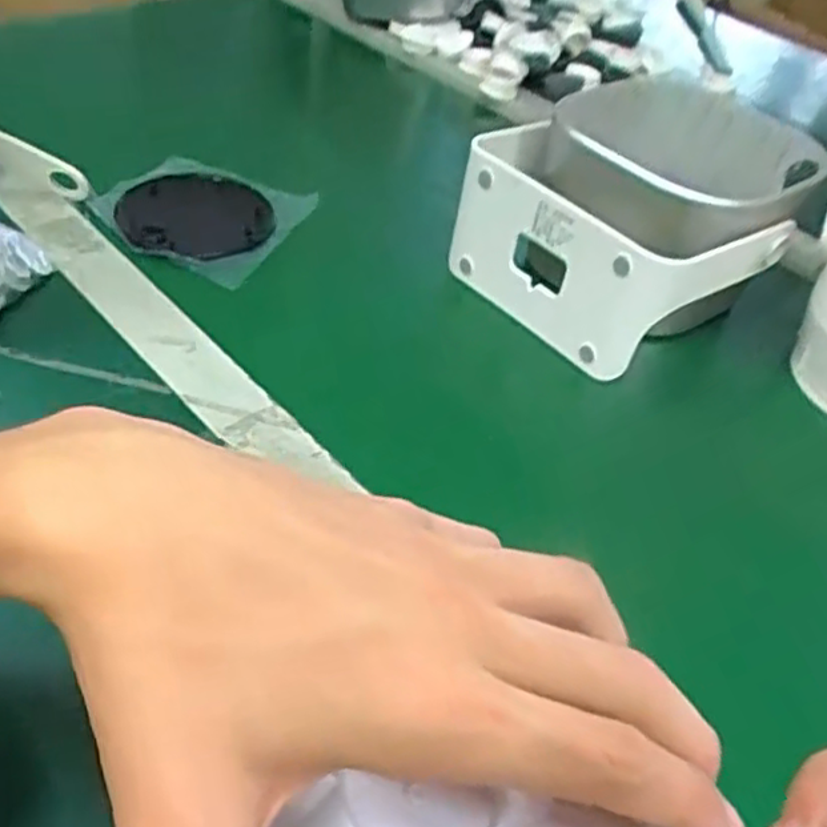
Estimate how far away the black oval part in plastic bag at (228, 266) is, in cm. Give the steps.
Opposite edges: (96, 195), (280, 245)
Actual size: about 13.1 cm
Apparent size = sqrt((280 - 96)^2 + (245 - 195)^2) = 191 px
Focal length: about 810 px
Depth = focal length * actual size / apparent size = 810 * 13.1 / 191 = 55.6 cm
